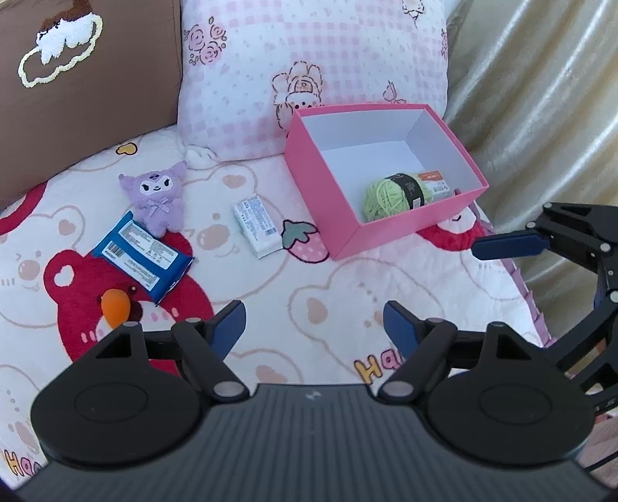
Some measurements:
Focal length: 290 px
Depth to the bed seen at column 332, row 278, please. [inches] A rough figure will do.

The depth is 16in.

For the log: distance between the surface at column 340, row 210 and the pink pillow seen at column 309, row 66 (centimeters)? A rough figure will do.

Roughly 27cm in a straight line.

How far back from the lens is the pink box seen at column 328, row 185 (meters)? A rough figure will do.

Approximately 0.36m.

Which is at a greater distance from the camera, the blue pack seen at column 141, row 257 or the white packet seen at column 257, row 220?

It would be the white packet.

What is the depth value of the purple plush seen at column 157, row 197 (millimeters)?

I'd estimate 357mm.

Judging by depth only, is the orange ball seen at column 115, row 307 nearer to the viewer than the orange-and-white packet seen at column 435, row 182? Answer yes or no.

yes

